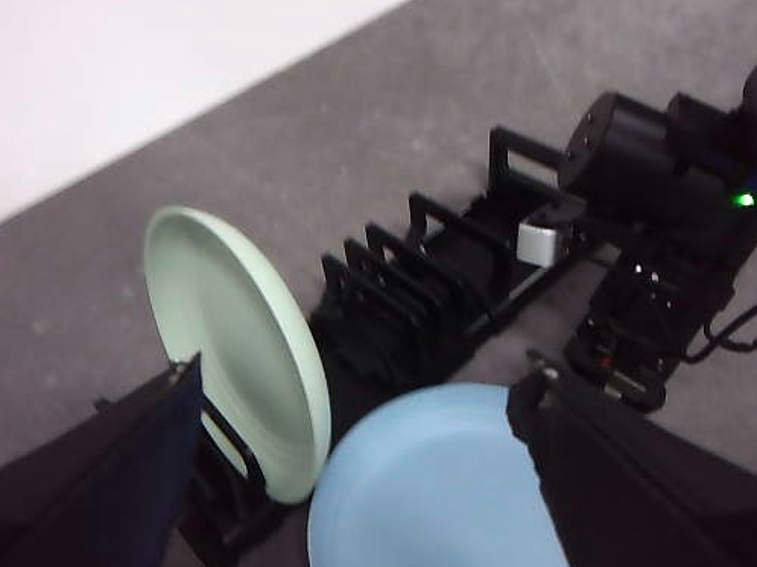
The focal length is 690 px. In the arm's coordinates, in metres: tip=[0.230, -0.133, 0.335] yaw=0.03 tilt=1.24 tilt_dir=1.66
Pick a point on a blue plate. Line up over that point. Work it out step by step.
Blue plate: at (435, 502)
Where the gripper would land: below the picture
Gap right in the picture ≈ -0.012 m
Gap up in the picture ≈ 0.157 m
Picture right, in the arm's axes = (cos(yaw), sin(yaw)) = (cos(0.03), sin(0.03)) = (1.000, 0.030)
Picture up, in the arm's axes = (-sin(yaw), cos(yaw)) = (-0.030, 1.000)
Move = gap right × picture right + gap up × picture up = -0.012 × (1.000, 0.030) + 0.157 × (-0.030, 1.000) = (-0.017, 0.157) m
New position = tip + move = (0.230, -0.133) + (-0.017, 0.157) = (0.213, 0.024) m
Length of the move = √((-0.017)² + 0.157²) = 0.158 m
Lined up before the move (within 0.02 m)? 0.158 ≥ 0.02, so no
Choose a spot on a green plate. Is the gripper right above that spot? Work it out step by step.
Green plate: at (237, 341)
Where the gripper would land: below the picture
Gap right in the picture ≈ -0.131 m
Gap up in the picture ≈ 0.237 m
Picture right, in the arm's axes = (cos(yaw), sin(yaw)) = (cos(0.03), sin(0.03)) = (1.000, 0.030)
Picture up, in the arm's axes = (-sin(yaw), cos(yaw)) = (-0.030, 1.000)
Move = gap right × picture right + gap up × picture up = -0.131 × (1.000, 0.030) + 0.237 × (-0.030, 1.000) = (-0.138, 0.233) m
New position = tip + move = (0.230, -0.133) + (-0.138, 0.233) = (0.092, 0.100) m
Length of the move = √((-0.138)² + 0.233²) = 0.271 m
Lined up (within 0.02 m)? 0.271 ≥ 0.02, so no
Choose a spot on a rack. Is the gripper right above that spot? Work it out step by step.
Rack: at (458, 275)
Where the gripper would land: below the picture
Gap right in the picture ≈ 0.025 m
Gap up in the picture ≈ 0.279 m
Picture right, in the arm's axes = (cos(yaw), sin(yaw)) = (cos(0.03), sin(0.03)) = (1.000, 0.030)
Picture up, in the arm's axes = (-sin(yaw), cos(yaw)) = (-0.030, 1.000)
Move = gap right × picture right + gap up × picture up = 0.025 × (1.000, 0.030) + 0.279 × (-0.030, 1.000) = (0.017, 0.280) m
New position = tip + move = (0.230, -0.133) + (0.017, 0.280) = (0.247, 0.147) m
Length of the move = √(0.017² + 0.280²) = 0.281 m
Lined up (within 0.02 m)? 0.281 ≥ 0.02, so no
